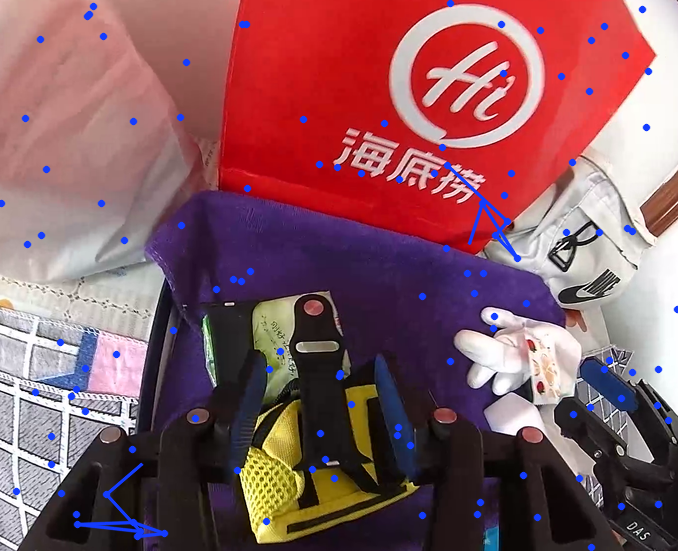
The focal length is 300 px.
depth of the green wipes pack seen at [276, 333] 5.9 in
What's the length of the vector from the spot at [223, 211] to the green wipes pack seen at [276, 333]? 3.3 in
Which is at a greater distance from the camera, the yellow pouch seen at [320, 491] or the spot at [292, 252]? The spot at [292, 252]
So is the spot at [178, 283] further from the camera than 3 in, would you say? Yes
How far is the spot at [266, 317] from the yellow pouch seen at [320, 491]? 3.7 in
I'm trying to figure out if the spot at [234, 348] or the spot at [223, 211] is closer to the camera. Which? The spot at [234, 348]
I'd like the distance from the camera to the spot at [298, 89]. 4.9 in
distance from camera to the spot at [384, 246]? 8.4 in
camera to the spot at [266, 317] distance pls 6.0 in
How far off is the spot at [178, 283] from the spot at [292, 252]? 3.1 in
